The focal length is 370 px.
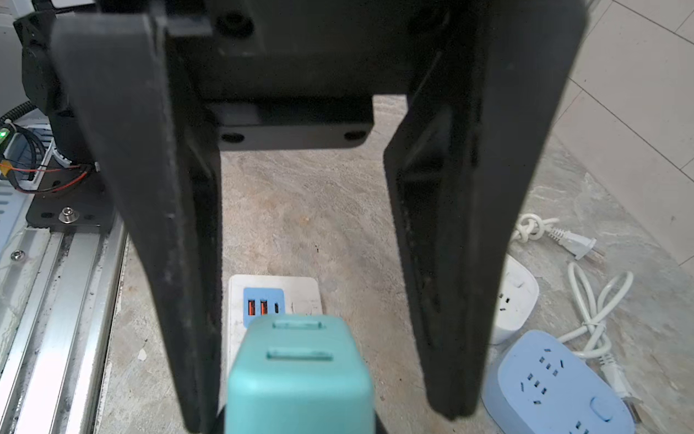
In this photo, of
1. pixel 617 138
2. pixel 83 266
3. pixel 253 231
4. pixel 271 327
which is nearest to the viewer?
pixel 271 327

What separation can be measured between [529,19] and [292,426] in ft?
0.238

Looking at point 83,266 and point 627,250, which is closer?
point 83,266

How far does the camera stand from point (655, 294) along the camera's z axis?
0.529 m

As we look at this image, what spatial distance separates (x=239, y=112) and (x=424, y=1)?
0.198 feet

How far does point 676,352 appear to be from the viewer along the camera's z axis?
0.470 meters

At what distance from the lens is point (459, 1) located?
0.072 metres

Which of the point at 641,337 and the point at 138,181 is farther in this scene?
the point at 641,337

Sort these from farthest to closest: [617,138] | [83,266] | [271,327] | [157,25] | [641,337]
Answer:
1. [617,138]
2. [641,337]
3. [83,266]
4. [271,327]
5. [157,25]

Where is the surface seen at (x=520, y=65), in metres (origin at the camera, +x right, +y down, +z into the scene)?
(0.028, -0.023, 0.067)

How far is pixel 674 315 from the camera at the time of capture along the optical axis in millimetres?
514

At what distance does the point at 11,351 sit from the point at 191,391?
0.273m

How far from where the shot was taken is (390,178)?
11.4 centimetres

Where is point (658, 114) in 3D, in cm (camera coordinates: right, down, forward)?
(46.6, -14.7, 65.5)

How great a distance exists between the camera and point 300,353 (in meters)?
0.069

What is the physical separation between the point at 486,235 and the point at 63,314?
32.1 centimetres

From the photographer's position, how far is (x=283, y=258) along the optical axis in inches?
14.61

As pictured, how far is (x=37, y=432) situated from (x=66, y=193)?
0.639ft

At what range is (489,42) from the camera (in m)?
0.066

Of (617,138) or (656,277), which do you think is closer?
(656,277)

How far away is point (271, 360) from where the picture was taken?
66 millimetres

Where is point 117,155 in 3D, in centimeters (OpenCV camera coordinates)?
(-4.0, -1.0, 5.9)

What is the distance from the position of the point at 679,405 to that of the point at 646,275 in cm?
17.8
